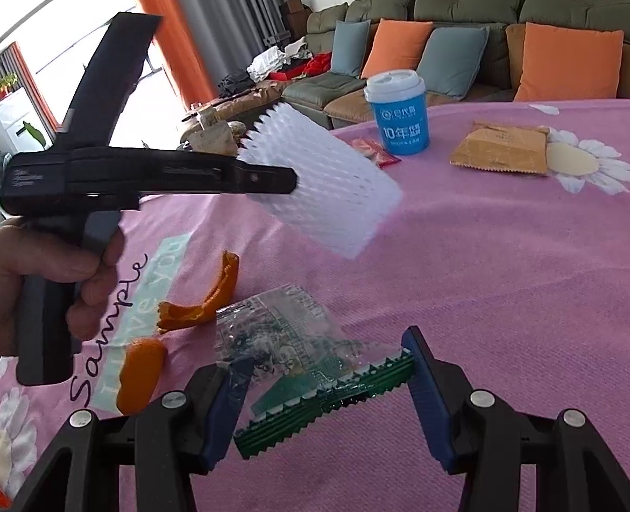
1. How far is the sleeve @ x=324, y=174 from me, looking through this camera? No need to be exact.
0.22 metres
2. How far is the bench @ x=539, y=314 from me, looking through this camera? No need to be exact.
0.14 metres
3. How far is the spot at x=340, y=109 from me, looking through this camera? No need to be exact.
1.50 metres
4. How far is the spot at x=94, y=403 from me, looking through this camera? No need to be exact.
0.19 metres
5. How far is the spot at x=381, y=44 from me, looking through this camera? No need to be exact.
1.54 metres
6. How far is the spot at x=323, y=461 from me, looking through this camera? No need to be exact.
0.13 metres
